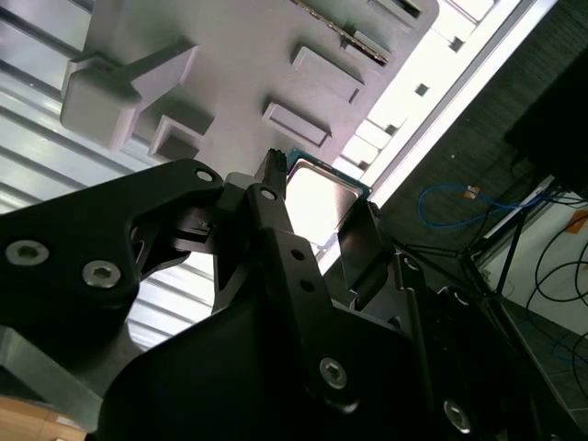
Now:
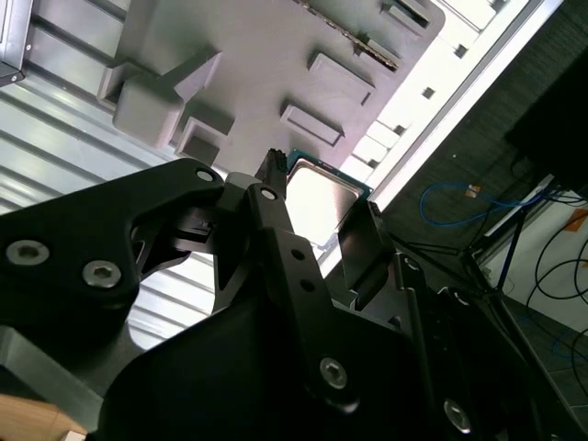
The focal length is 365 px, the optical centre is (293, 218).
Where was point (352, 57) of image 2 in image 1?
[338, 51]
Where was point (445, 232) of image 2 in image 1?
[443, 234]
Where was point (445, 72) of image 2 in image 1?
[439, 66]
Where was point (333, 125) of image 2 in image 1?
[319, 124]
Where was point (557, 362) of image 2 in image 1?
[557, 365]
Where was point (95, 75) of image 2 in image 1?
[60, 70]
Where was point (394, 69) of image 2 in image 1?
[383, 63]
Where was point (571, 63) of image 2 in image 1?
[572, 62]
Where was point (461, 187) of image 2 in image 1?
[460, 188]
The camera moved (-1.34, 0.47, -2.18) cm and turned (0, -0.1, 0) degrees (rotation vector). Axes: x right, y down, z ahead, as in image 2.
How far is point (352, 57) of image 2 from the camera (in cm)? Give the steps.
Match in image 1: (338, 51)
Lens distortion: small
Corrected for the turn = (338, 51) rotated by (0, 0.1, 0) degrees = (339, 51)
Shift in x = 339 - 352 = -13 px
Pixels from centre = 339 - 293 = 46 px
Depth = (focal length * move right - pixels from centre * move ahead) / shift = (365 * (-1.34) - 46 * (-2.18)) / (-13) = (-489.1 - (-100.28)) / (-13) = -388.82 / (-13) = 29.9 cm
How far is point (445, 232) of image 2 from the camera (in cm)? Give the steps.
Match in image 1: (443, 234)
Lens distortion: small
Corrected for the turn = (443, 234) rotated by (0, 0.1, 0) degrees = (444, 234)
Shift in y = 234 - 232 = 2 px, too small to triangulate
Depth by eye ~ 141.9 cm
